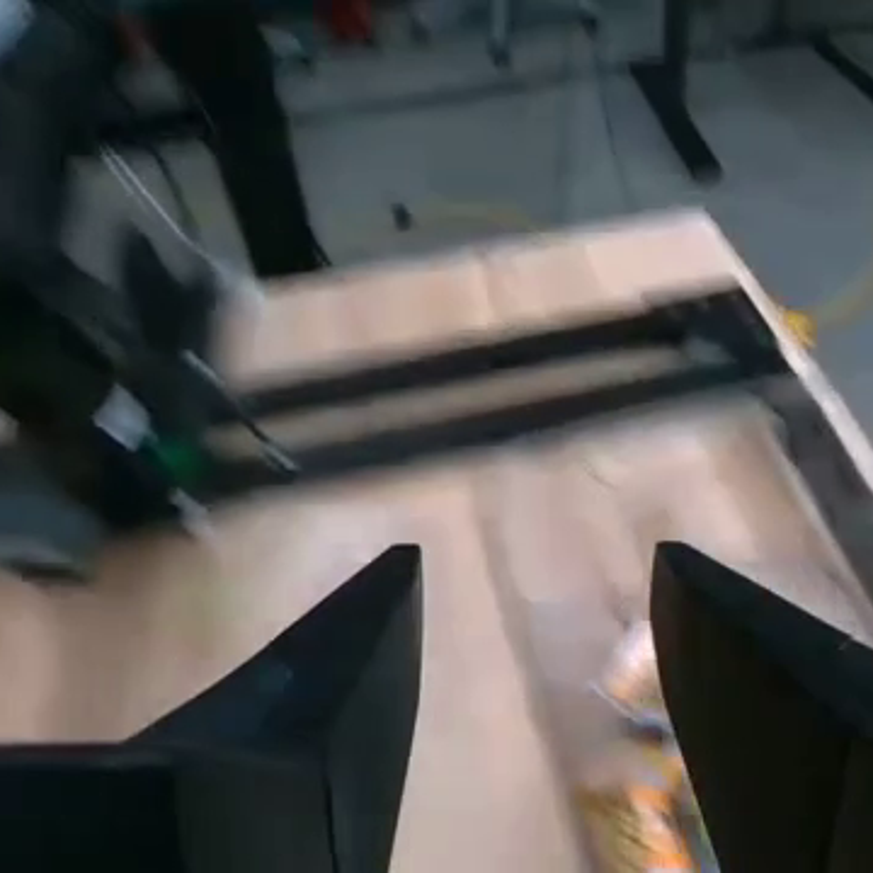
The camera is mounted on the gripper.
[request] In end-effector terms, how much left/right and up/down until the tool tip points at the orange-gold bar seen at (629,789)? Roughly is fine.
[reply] right by 0.05 metres, down by 0.18 metres
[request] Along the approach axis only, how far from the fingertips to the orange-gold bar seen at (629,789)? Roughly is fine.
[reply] about 0.14 metres
